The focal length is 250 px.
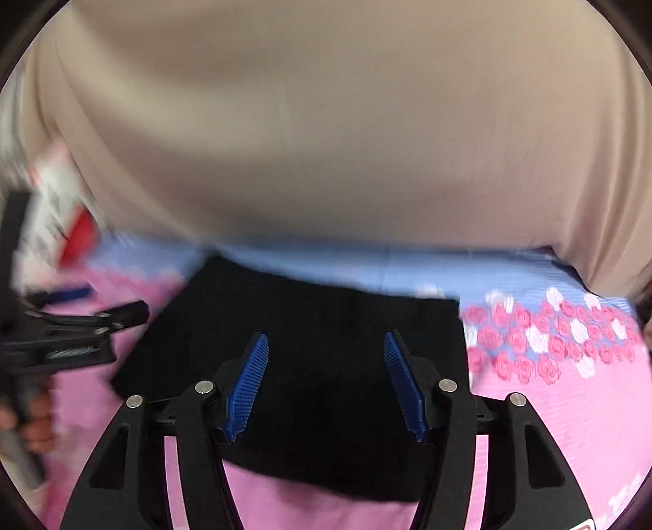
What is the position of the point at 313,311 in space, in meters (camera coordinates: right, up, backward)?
(-0.012, -0.034, -0.227)

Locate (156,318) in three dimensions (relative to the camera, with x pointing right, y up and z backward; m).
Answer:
(-0.188, -0.049, -0.229)

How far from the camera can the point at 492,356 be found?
0.212 metres

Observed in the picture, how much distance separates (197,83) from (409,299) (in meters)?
0.292

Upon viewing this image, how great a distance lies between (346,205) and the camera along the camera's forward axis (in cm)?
25.1

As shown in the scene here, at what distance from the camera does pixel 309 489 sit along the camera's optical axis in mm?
136

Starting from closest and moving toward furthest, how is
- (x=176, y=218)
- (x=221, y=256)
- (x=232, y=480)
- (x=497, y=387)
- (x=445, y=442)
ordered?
(x=445, y=442) → (x=232, y=480) → (x=497, y=387) → (x=221, y=256) → (x=176, y=218)

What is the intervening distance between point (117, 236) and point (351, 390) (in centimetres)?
73.6

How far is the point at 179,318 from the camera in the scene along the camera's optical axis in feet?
0.758

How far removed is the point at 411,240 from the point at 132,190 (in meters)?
0.484

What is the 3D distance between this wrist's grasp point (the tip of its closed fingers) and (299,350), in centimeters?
7.7

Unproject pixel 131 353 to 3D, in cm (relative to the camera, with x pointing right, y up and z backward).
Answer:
(-19.9, -8.0, -19.0)

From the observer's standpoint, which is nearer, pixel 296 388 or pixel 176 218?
pixel 296 388

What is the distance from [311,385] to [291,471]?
0.068 metres

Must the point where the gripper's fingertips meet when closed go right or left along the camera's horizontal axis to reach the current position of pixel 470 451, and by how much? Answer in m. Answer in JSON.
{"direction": "right", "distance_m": 0.035}

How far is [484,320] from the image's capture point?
24.9 cm

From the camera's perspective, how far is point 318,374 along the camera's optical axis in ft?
0.589

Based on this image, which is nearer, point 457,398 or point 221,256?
point 457,398

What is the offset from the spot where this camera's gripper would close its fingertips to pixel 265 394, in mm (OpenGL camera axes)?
(-48, -54, -40)

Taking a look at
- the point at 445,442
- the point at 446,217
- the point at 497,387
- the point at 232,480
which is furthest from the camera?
the point at 446,217

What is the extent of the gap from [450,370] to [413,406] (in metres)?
0.114

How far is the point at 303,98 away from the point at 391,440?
10.32 inches

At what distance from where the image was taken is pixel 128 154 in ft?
0.826

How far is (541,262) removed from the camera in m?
0.294

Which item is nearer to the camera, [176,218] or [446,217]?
[446,217]

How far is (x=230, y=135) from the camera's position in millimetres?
204

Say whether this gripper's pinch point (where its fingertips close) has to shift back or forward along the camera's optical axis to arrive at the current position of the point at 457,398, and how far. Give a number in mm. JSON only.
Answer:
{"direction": "back", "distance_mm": 65}
